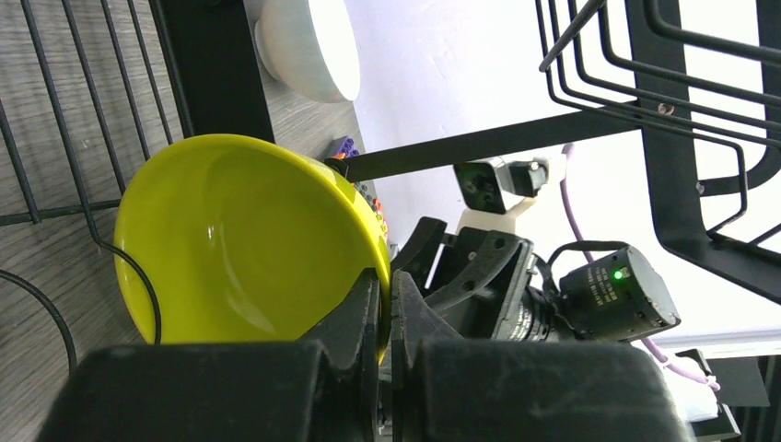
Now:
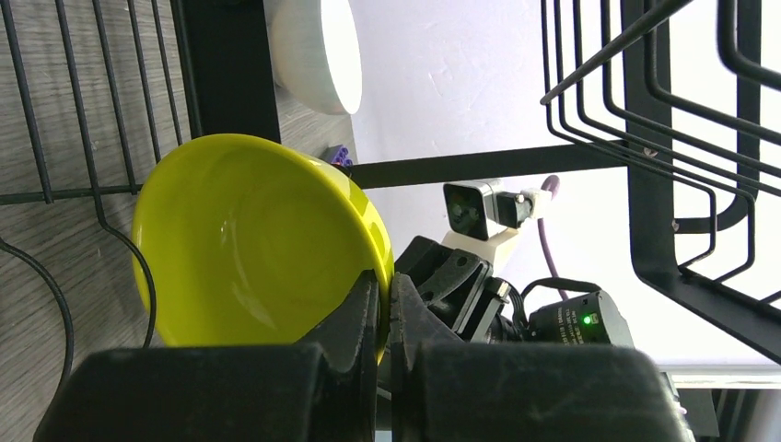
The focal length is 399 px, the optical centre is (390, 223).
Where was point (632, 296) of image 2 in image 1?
[661, 266]
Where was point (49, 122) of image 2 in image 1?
[33, 122]
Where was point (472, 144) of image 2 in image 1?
[479, 124]
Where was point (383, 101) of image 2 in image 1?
[385, 89]
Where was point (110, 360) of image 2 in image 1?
on the gripper
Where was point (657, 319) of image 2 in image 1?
[690, 287]
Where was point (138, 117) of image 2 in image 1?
[128, 115]
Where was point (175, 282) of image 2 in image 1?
[173, 273]
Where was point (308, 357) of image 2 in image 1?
on the gripper
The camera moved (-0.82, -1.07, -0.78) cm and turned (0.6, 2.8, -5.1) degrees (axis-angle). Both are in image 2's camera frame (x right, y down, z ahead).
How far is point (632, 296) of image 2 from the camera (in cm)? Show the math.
In image 1: (661, 266)
Lens distortion: small
Corrected for the turn = (661, 266) rotated by (-0.6, -2.8, 5.1) degrees = (629, 291)
Shift in y = 291 − 296 = -5 px, too small to triangulate
Depth by eye ≈ 69.3 cm
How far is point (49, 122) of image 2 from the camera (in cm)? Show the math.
In image 1: (33, 122)
Lens distortion: small
Corrected for the turn = (33, 122) rotated by (-0.6, -2.8, 5.1) degrees = (8, 88)
Shift in x = 8 − 49 = -41 px
Pixels from centre = 8 − 390 = -382 px
Depth = (focal length × move right − pixels from centre × move ahead) / shift = (399 × (-0.82) − (-382) × (-0.78)) / (-41) = (-327.18 − 297.96) / (-41) = -625.14 / (-41) = 15.2 cm
